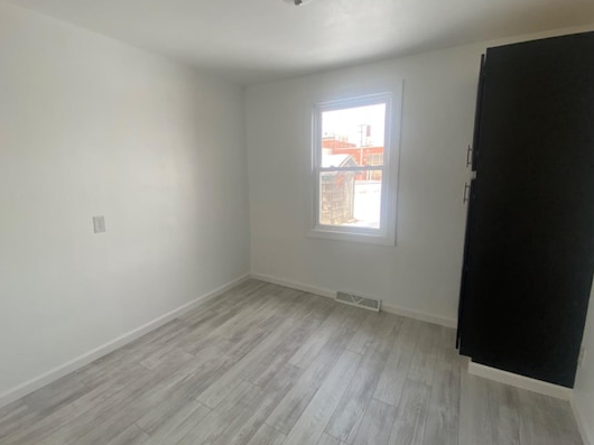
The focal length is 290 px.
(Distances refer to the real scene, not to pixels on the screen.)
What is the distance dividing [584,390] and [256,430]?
72.1 inches

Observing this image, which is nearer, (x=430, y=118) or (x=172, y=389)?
(x=172, y=389)

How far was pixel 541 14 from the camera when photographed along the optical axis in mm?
1951

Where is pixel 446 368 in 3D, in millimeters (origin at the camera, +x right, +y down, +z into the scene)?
(1067, 1053, 2182)

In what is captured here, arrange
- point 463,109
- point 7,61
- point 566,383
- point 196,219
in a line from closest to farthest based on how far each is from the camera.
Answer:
1. point 7,61
2. point 566,383
3. point 463,109
4. point 196,219

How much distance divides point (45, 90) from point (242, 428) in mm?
2412

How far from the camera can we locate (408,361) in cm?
225

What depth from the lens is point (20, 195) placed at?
166 cm

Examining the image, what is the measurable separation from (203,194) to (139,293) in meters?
1.15

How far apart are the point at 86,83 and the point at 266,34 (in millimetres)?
1339

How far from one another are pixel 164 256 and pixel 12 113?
1493 mm

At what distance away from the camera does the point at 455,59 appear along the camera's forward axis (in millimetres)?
2441

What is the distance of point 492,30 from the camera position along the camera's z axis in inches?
85.2

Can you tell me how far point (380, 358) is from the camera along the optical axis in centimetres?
228

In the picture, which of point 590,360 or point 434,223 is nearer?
point 590,360

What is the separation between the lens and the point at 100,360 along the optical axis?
212cm

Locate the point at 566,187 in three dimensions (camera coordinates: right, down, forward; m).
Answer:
(1.49, -0.20, 1.73)

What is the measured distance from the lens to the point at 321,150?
3.17m

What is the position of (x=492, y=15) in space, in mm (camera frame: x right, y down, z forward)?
(1248, -1341, 1936)

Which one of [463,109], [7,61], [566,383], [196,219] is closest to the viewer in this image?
[7,61]

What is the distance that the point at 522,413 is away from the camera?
1805 mm

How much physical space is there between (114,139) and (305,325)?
2.28 metres

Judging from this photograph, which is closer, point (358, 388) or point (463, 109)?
point (358, 388)
